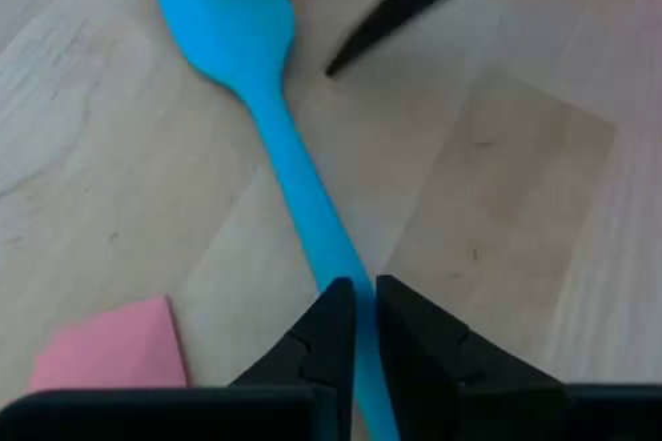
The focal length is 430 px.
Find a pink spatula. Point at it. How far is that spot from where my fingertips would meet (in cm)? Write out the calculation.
Where the fingertips would meet: at (359, 291), depth ≈ 11.0 cm
Pink spatula: at (116, 352), depth ≈ 10.5 cm
Ahead = object depth - fingertip depth = 10.5 - 11.0 = -0.5 cm
Right of the fingertips ≈ -6.0 cm
Down from the fingertips ≈ 1.4 cm
Distance = √(ahead² + right² + down²) = √((-0.5)² + (-6.0)² + 1.4²) = 6.2 cm
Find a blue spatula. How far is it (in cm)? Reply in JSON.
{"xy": [276, 132], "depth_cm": 12.1}
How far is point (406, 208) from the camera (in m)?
0.119
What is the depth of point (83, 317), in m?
0.108
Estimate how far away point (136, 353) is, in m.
0.105
